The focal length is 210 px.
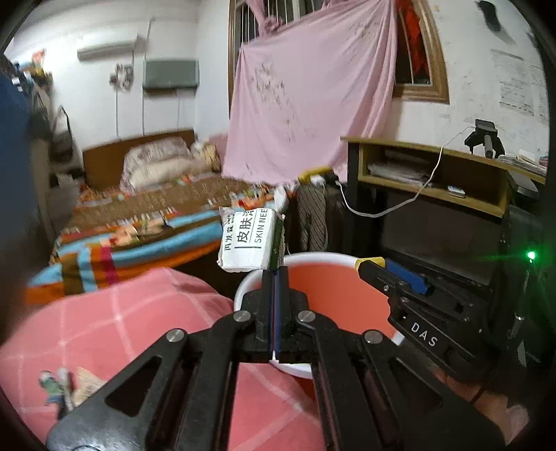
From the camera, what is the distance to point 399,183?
0.552m

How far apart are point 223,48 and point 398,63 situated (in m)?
1.663

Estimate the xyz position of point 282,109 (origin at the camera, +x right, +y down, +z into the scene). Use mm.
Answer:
(56, -730, 1260)

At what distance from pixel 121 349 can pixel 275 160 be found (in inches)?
54.64

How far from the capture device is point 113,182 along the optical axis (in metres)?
1.754

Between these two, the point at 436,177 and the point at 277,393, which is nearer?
the point at 277,393

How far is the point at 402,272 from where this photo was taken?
0.164m

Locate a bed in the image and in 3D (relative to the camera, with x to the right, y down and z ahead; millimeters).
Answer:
(146, 221), at (-567, 1, 828)

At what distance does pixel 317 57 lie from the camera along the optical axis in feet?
3.107

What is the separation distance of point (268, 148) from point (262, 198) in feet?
1.970

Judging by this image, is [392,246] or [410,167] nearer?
[410,167]

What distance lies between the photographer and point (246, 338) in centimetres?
6.7

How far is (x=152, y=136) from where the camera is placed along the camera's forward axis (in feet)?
6.399

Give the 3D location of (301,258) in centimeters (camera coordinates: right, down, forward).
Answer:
(5.3, 7.2, 40.6)

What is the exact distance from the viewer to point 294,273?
15.80 inches

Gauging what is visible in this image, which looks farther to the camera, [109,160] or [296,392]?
[109,160]

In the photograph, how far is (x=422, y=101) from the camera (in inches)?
25.34

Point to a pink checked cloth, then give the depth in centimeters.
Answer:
[114, 320], 18.3 centimeters

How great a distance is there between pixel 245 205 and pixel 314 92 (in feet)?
2.562
